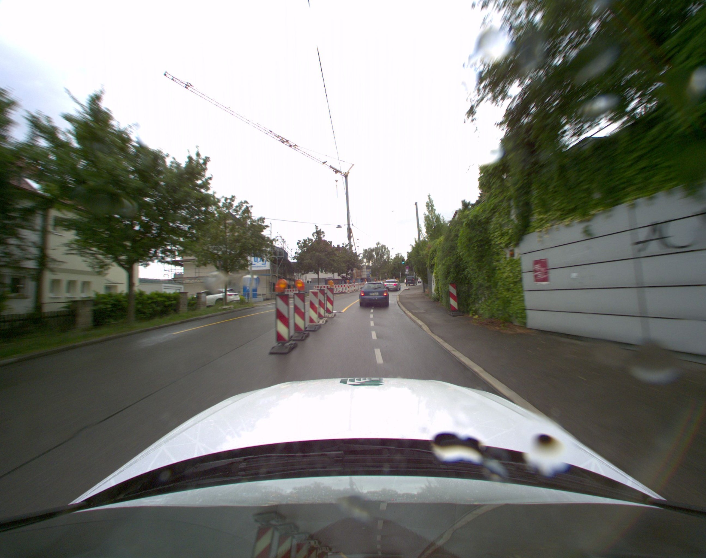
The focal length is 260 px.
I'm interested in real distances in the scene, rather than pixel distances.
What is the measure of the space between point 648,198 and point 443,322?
558 cm

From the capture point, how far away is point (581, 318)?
209 inches

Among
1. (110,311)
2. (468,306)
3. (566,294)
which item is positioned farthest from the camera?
(110,311)

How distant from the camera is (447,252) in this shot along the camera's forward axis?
10.7m

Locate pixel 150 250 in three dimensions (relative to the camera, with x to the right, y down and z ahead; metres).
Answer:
(-8.32, -1.05, 10.58)

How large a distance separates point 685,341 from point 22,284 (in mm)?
19026

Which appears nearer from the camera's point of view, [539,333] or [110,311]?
[539,333]

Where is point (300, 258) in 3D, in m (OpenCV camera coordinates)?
(-7.26, -2.33, 33.44)

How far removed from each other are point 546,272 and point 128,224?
14525mm

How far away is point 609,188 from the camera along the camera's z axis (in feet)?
15.4

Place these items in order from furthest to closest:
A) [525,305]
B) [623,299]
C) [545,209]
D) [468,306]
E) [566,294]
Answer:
[468,306] > [525,305] > [545,209] > [566,294] > [623,299]

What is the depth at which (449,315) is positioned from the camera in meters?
10.0

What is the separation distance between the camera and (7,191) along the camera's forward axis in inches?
265

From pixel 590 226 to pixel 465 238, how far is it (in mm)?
3938

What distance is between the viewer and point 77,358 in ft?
18.9

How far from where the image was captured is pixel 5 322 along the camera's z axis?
8.87 meters

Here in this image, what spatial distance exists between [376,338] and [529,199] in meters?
5.15

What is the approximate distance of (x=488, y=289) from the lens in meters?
8.59

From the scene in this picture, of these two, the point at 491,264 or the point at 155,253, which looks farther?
the point at 155,253

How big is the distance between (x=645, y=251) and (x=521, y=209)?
285 centimetres

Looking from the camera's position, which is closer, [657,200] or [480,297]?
[657,200]

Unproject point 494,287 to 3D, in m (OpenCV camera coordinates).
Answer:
(4.15, 0.29, 8.04)

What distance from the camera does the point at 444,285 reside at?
10834 millimetres
